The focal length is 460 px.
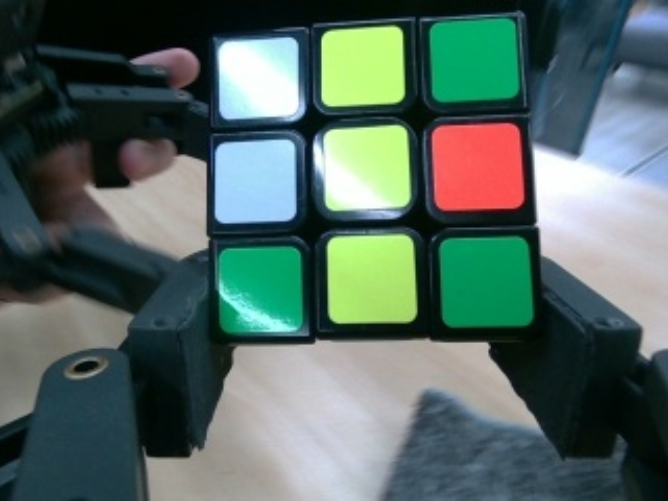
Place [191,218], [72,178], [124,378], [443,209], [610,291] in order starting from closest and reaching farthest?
[124,378]
[443,209]
[72,178]
[610,291]
[191,218]

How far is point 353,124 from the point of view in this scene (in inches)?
3.24

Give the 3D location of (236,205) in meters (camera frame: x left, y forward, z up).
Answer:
(0.018, 0.082, 0.008)

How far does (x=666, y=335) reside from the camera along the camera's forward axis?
0.295 meters

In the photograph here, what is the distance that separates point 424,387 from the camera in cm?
25.9

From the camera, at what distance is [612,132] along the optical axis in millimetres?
2356

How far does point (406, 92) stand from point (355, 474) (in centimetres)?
19.2

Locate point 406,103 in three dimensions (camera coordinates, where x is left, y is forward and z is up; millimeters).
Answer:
(-13, 82, 26)

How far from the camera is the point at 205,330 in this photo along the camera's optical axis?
7.7cm

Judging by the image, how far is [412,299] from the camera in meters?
0.078

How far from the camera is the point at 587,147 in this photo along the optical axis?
219.4 centimetres

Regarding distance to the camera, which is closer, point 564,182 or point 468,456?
point 468,456

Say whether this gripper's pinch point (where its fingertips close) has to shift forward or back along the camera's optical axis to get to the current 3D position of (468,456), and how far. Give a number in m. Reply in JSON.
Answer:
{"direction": "forward", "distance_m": 0.095}

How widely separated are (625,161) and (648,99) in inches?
43.47

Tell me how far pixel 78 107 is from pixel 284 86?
0.121m

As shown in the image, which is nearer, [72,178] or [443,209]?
[443,209]

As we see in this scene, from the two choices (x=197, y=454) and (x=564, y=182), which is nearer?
(x=197, y=454)

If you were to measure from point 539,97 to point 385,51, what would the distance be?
67.82 inches

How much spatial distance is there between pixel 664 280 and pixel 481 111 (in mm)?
345

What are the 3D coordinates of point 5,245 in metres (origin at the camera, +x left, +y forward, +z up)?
(0.094, 0.127, 0.001)

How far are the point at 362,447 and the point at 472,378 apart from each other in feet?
0.260

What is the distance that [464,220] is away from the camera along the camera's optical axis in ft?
0.259

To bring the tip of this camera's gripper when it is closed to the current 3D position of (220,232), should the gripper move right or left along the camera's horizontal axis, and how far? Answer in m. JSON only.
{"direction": "left", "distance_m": 0.027}

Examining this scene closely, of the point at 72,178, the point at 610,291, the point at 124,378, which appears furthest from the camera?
the point at 610,291

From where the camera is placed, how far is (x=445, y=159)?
8.0 centimetres

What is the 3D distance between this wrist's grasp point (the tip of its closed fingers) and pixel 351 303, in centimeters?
3.4

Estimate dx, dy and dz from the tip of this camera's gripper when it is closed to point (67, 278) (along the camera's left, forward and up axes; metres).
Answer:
(0.085, 0.019, -0.002)
